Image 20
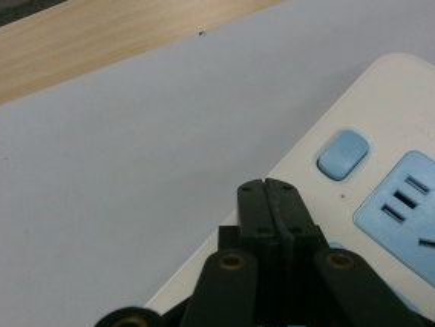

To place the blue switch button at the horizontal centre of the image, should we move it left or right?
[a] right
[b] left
b
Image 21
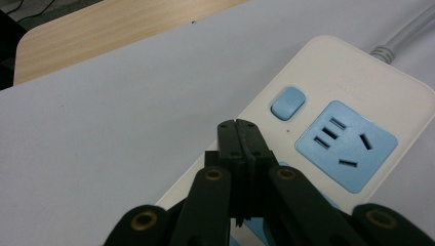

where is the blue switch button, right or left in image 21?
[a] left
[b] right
b
